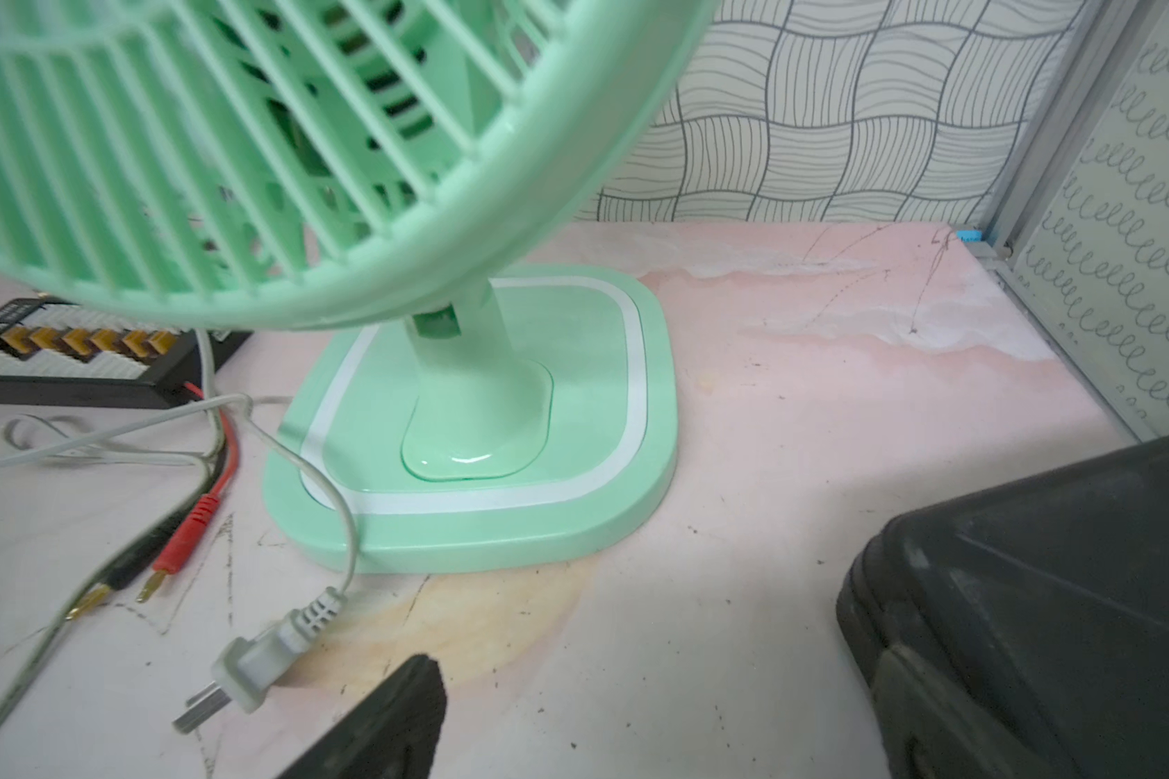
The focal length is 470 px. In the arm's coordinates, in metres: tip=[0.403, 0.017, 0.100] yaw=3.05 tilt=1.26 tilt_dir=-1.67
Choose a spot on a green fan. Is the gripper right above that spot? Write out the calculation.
Green fan: at (259, 163)
Where the gripper would land: (651, 767)
Gap right in the picture: about -0.064 m
Gap up in the picture: about 0.044 m
Picture right, in the arm's axes = (cos(yaw), sin(yaw)) = (cos(3.05), sin(3.05)) = (-0.996, 0.091)
Picture up, in the arm's axes = (-sin(yaw), cos(yaw)) = (-0.091, -0.996)
Move = gap right * picture right + gap up * picture up = -0.064 * (-0.996, 0.091) + 0.044 * (-0.091, -0.996) = (0.060, -0.050) m
Target = tip + move = (0.403, 0.017) + (0.060, -0.050) = (0.463, -0.033) m
Length of the move = sqrt(0.060^2 + (-0.050)^2) = 0.078 m
Lined up (within 0.02 m)? 0.078 >= 0.02, so no
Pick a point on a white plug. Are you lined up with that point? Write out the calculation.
White plug: at (254, 664)
Where the gripper would land: (651, 767)
Gap right in the picture: about -0.131 m
Gap up in the picture: about 0.021 m
Picture right, in the arm's axes = (cos(yaw), sin(yaw)) = (cos(3.05), sin(3.05)) = (-0.996, 0.091)
Picture up, in the arm's axes = (-sin(yaw), cos(yaw)) = (-0.091, -0.996)
Move = gap right * picture right + gap up * picture up = -0.131 * (-0.996, 0.091) + 0.021 * (-0.091, -0.996) = (0.129, -0.033) m
Target = tip + move = (0.403, 0.017) + (0.129, -0.033) = (0.532, -0.016) m
Length of the move = sqrt(0.129^2 + (-0.033)^2) = 0.133 m
Lined up (within 0.02 m)? 0.133 >= 0.02, so no
